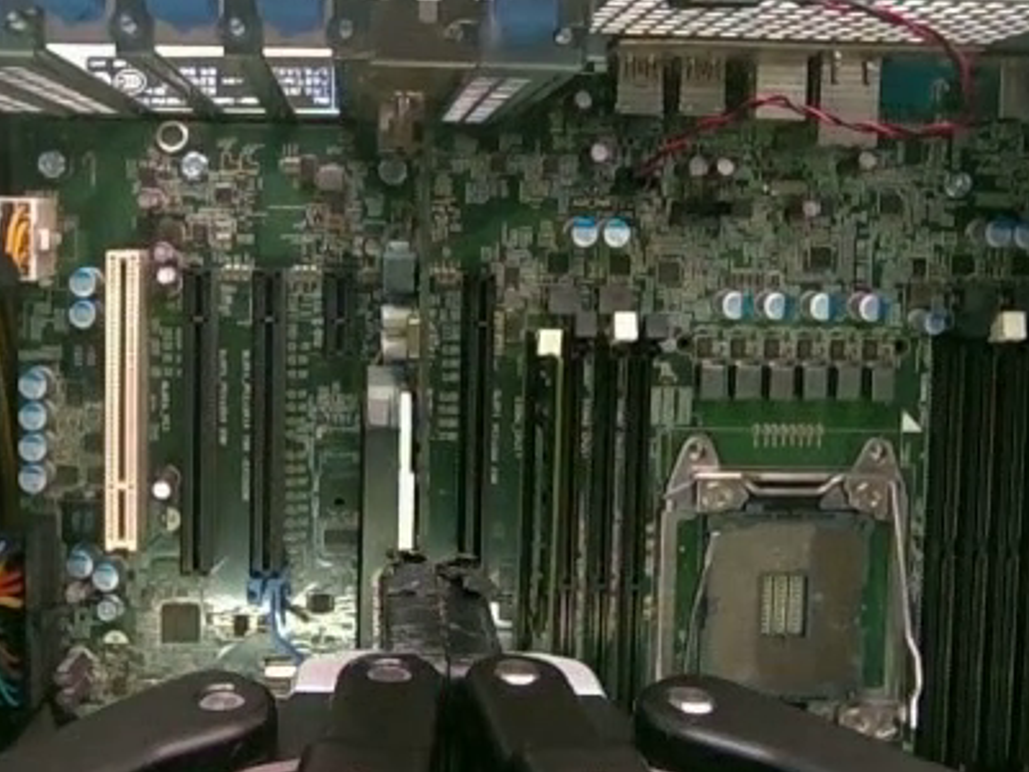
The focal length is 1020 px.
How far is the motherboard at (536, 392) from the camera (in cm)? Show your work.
True size ≈ 27.9 cm
Endpoints: (19, 385), (955, 398)
Apparent size = √((955 - 19)² + (398 - 385)²) = 936 px
Depth = focal length × true size / apparent size = 1020 × 27.9 / 936 = 30.4 cm
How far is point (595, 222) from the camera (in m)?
0.301
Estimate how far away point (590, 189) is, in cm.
30.1
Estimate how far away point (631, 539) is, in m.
0.304
